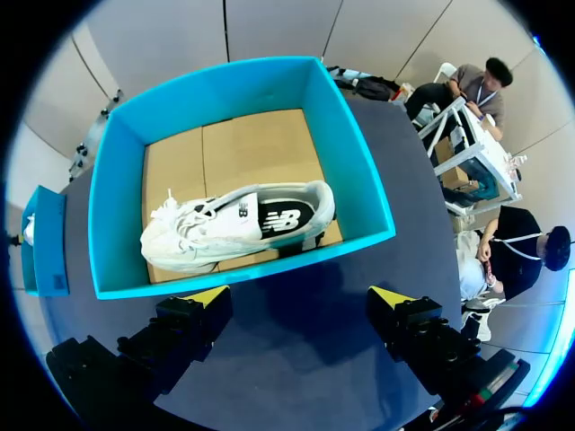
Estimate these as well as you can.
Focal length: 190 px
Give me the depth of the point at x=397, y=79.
139.2 centimeters
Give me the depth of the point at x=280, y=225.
26.1 centimeters
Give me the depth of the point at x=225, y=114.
30.5 centimeters
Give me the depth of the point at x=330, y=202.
19.3 centimeters
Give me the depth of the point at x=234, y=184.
30.5 centimeters
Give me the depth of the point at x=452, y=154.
79.6 centimeters
